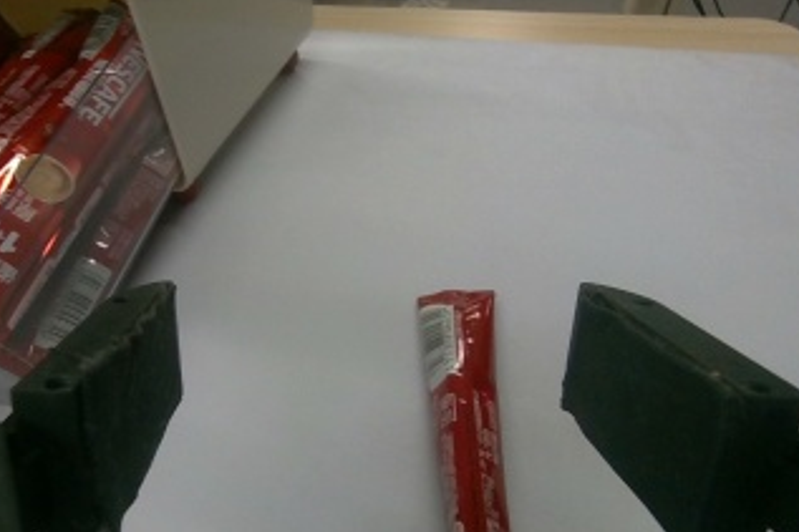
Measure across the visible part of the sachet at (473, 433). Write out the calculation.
True size ≈ 1.7 cm
Edges: (438, 436), (498, 432)
Size in pixels = √((498 - 438)² + (436 - 432)²) = 60 px
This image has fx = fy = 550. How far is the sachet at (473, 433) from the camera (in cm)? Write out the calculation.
Depth = focal length × true size / size in pixels = 550 × 1.7 / 60 = 15.6 cm
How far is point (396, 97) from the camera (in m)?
0.29
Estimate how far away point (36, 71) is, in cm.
20.5
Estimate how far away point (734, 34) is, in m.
0.33
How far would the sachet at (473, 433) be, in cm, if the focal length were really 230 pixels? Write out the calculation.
Depth = focal length × true size / size in pixels = 230 × 1.7 / 60 = 6.5 cm
